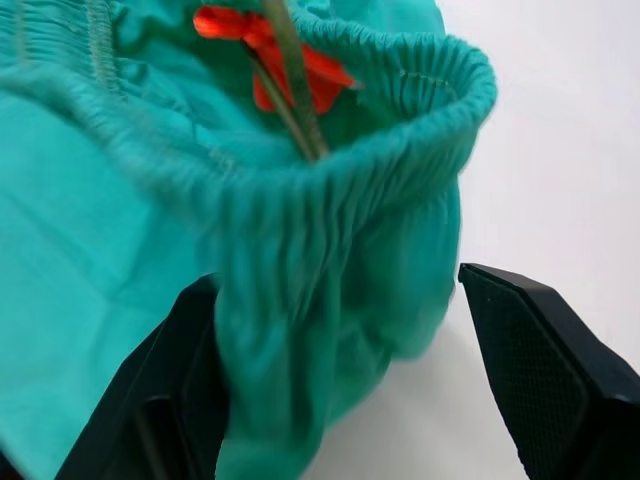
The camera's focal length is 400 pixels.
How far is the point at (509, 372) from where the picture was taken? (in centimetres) 7.8 centimetres.
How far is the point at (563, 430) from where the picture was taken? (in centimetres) 6.3 centimetres.
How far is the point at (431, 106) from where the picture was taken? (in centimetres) 8.6 centimetres.
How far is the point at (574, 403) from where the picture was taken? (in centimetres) 6.1 centimetres.
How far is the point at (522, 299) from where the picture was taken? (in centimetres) 7.4 centimetres.
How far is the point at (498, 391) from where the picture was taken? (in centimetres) 8.3 centimetres.
